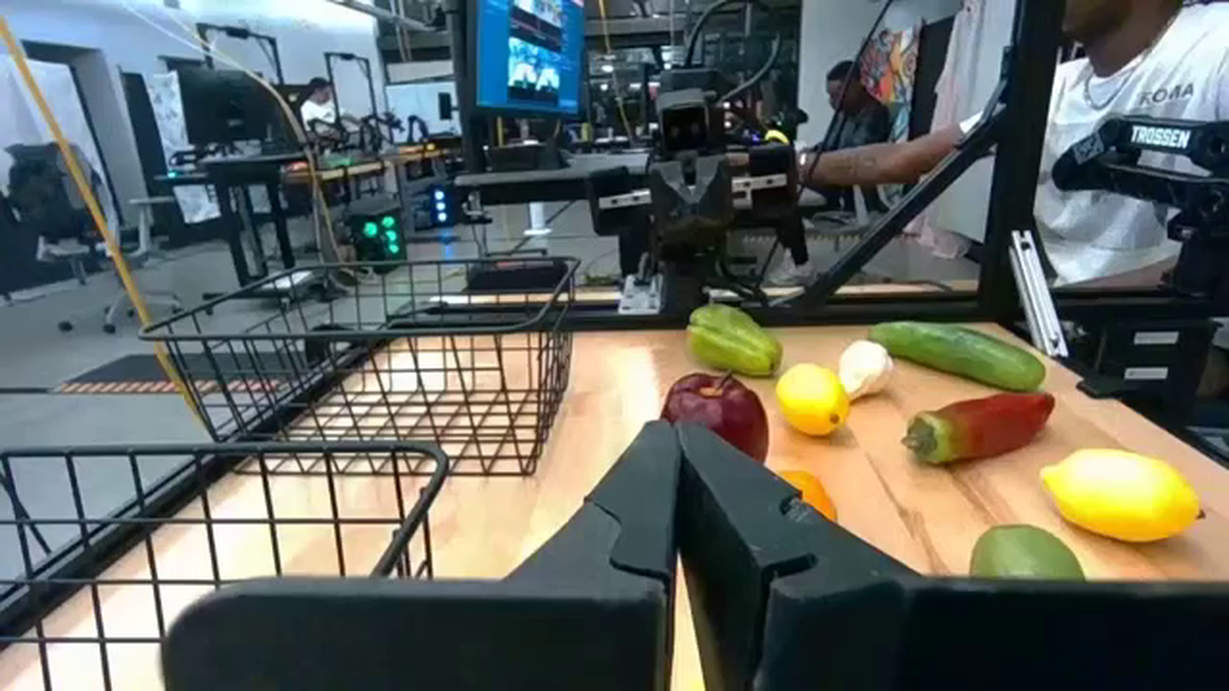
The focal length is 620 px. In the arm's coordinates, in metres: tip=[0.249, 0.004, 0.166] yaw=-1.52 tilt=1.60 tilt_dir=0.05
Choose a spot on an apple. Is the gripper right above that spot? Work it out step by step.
Apple: pixel (711, 402)
Where the gripper would land: below the picture
Offset right in the picture ≈ 0.039 m
Offset up in the picture ≈ 0.255 m
Picture right, in the arm's axes = (cos(yaw), sin(yaw)) = (cos(-1.52), sin(-1.52)) = (0.051, -0.999)
Picture up, in the arm's axes = (-sin(yaw), cos(yaw)) = (0.999, 0.051)
Move = offset right × picture right + offset up × picture up = 0.039 × (0.051, -0.999) + 0.255 × (0.999, 0.051) = (0.257, -0.026) m
Target = tip + move = (0.249, 0.004) + (0.257, -0.026) = (0.506, -0.022) m
Length of the move = √(0.257² + (-0.026)²) = 0.258 m
Lined up (within 0.02 m)? 0.258 ≥ 0.02, so no
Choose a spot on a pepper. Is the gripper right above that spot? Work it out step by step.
Pepper: pixel (984, 428)
Where the gripper would land: below the picture
Offset right in the picture ≈ 0.238 m
Offset up in the picture ≈ 0.301 m
Picture right, in the arm's axes = (cos(yaw), sin(yaw)) = (cos(-1.52), sin(-1.52)) = (0.051, -0.999)
Picture up, in the arm's axes = (-sin(yaw), cos(yaw)) = (0.999, 0.051)
Move = offset right × picture right + offset up × picture up = 0.238 × (0.051, -0.999) + 0.301 × (0.999, 0.051) = (0.313, -0.222) m
Target = tip + move = (0.249, 0.004) + (0.313, -0.222) = (0.562, -0.218) m
Length of the move = √(0.313² + (-0.222)²) = 0.384 m
Lined up (within 0.02 m)? 0.384 ≥ 0.02, so no
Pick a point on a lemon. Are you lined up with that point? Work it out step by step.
Lemon: pixel (1120, 490)
Where the gripper would land: below the picture
Offset right in the picture ≈ 0.259 m
Offset up in the picture ≈ 0.203 m
Picture right, in the arm's axes = (cos(yaw), sin(yaw)) = (cos(-1.52), sin(-1.52)) = (0.051, -0.999)
Picture up, in the arm's axes = (-sin(yaw), cos(yaw)) = (0.999, 0.051)
Move = offset right × picture right + offset up × picture up = 0.259 × (0.051, -0.999) + 0.203 × (0.999, 0.051) = (0.216, -0.248) m
Target = tip + move = (0.249, 0.004) + (0.216, -0.248) = (0.465, -0.244) m
Length of the move = √(0.216² + (-0.248)²) = 0.329 m
Lined up (within 0.02 m)? 0.329 ≥ 0.02, so no
